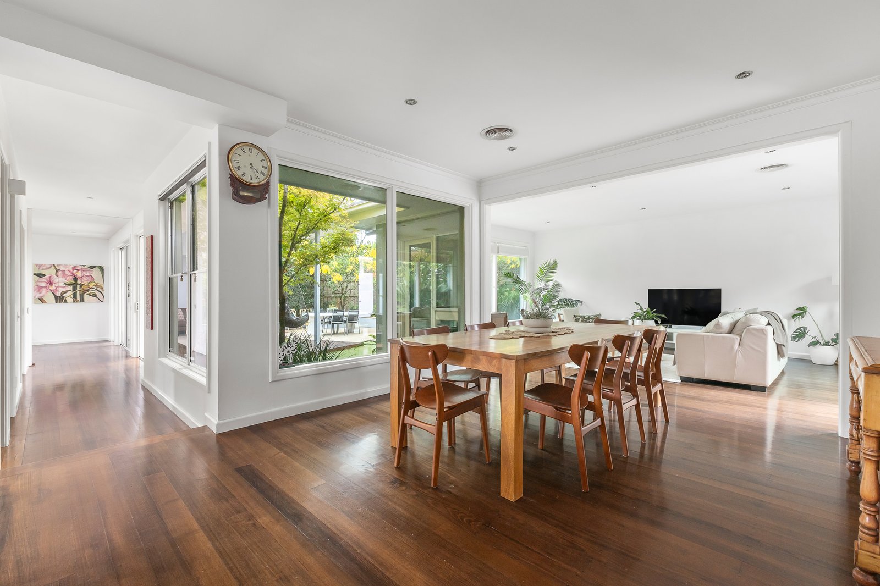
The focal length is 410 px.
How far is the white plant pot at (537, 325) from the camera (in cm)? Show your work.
Opposite edges: (522, 324), (552, 324)
Real size: about 25.1 cm
Size in the image = 552 - 522 = 30 px
Distance from the camera = focal length * real size / size in the image = 410 * 25.1 / 30 = 343.0 cm
